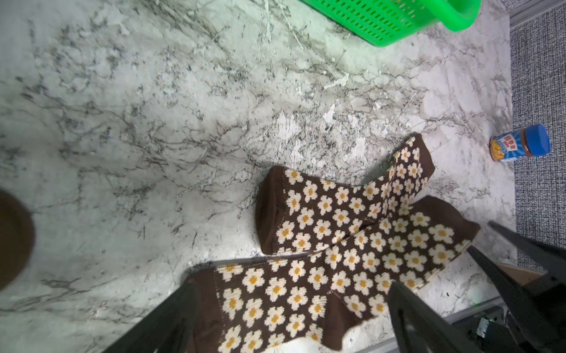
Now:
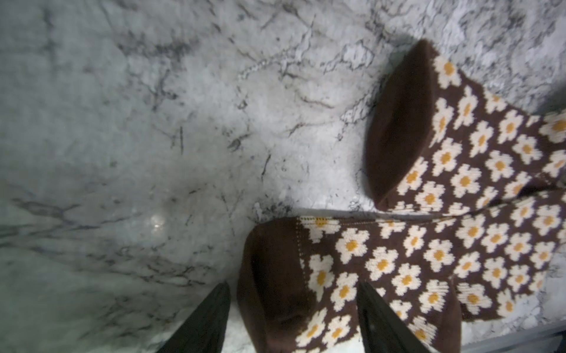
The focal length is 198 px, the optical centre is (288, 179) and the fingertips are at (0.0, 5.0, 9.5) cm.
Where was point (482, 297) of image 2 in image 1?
[359, 304]
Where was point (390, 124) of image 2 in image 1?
[264, 207]
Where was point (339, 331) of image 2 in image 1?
[253, 343]
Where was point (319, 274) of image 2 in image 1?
[231, 301]
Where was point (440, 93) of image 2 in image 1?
[290, 187]
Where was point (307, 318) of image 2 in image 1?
[223, 331]
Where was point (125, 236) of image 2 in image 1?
[105, 293]
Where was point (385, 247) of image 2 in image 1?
[276, 277]
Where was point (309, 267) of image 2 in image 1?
[223, 297]
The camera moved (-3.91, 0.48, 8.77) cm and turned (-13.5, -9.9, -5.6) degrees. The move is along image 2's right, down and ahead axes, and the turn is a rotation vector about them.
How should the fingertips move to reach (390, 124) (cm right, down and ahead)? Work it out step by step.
Same point in image 1: (264, 207)
Lens distortion: small
With the camera's turn undone = (264, 207) rotated by (13.5, 9.9, 5.6) degrees = (298, 159)
Parallax in x = 298 - 390 = -92 px
Pixels from centre = 298 - 288 = 10 px
Depth = (focal length * move right - pixels from centre * move ahead) / parallax = (198 * (-3.91) - 10 * 8.77) / (-92) = (-774.18 - 87.7) / (-92) = -861.88 / (-92) = 9.4 cm
Right of the camera = (x - centre x) * depth / focal length = (390 - 288) * 9.4 / 198 = 4.8 cm
Down from the camera = (y - centre y) * depth / focal length = (124 - 179) * 9.4 / 198 = -2.6 cm
From the fingertips = (right, down, depth) - fingertips = (4.8, -2.6, 9.4) - (0.0, 5.0, 9.5) = (4.8, -7.6, -0.1) cm
If I closed now, would that point be between the fingertips? no
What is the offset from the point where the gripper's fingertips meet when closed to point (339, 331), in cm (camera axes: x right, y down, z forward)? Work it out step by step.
Same point in image 1: (253, 343)
Lens distortion: small
With the camera's turn undone = (253, 343) rotated by (13.5, 9.9, 5.6) degrees = (279, 272)
Parallax in x = 279 - 339 = -60 px
Pixels from centre = 279 - 288 = -9 px
Depth = (focal length * move right - pixels from centre * move ahead) / parallax = (198 * (-3.91) - (-9) * 8.77) / (-60) = (-774.18 - (-78.93)) / (-60) = -695.25 / (-60) = 11.6 cm
Right of the camera: about 2.9 cm
Down from the camera: about 8.3 cm
From the fingertips = (right, down, depth) - fingertips = (2.9, 8.3, 11.6) - (0.0, 5.0, 9.5) = (2.9, 3.3, 2.1) cm
If I closed now, would that point be between the fingertips? no
